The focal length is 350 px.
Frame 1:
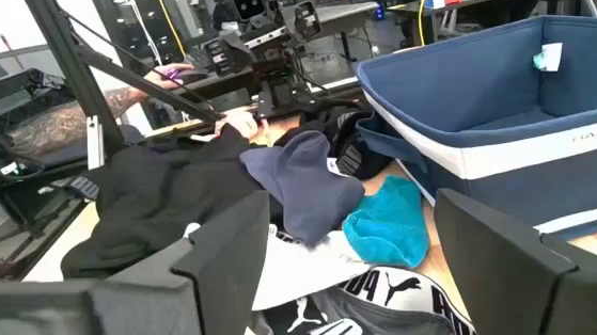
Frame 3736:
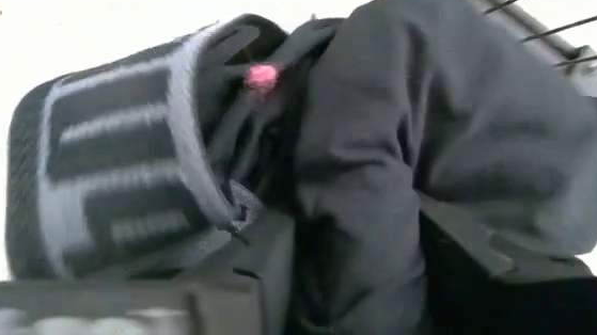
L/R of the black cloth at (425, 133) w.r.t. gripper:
Right.
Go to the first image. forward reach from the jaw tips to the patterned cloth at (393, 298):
10.3cm.
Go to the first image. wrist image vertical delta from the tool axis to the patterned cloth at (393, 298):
Down by 14.1cm.
